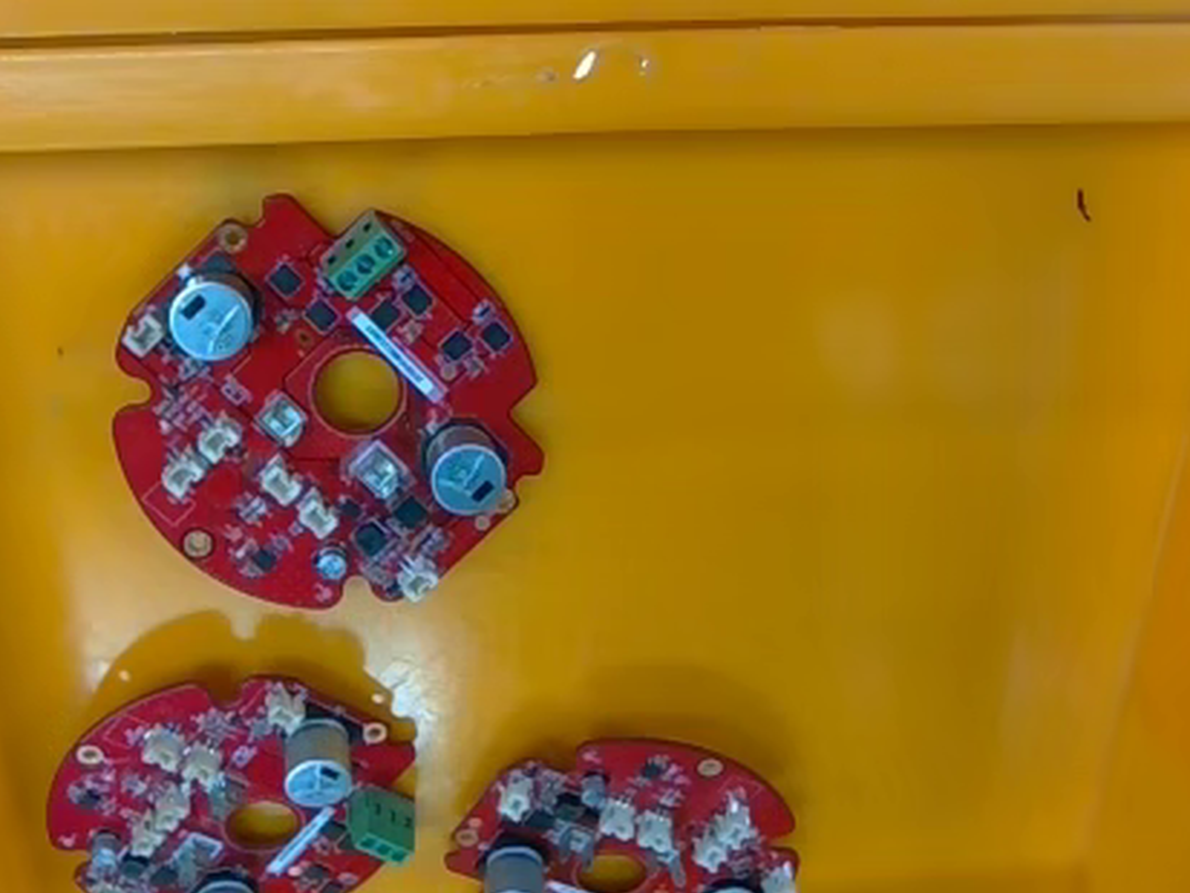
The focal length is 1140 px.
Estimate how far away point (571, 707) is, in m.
0.297
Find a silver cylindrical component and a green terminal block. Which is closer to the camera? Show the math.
Silver cylindrical component: pixel (511, 885), depth ≈ 30.0 cm
Green terminal block: pixel (367, 252), depth ≈ 23.7 cm
Comparison: 23.7 < 30.0
Closer: green terminal block
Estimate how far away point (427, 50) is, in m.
0.170
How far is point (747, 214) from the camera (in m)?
0.248
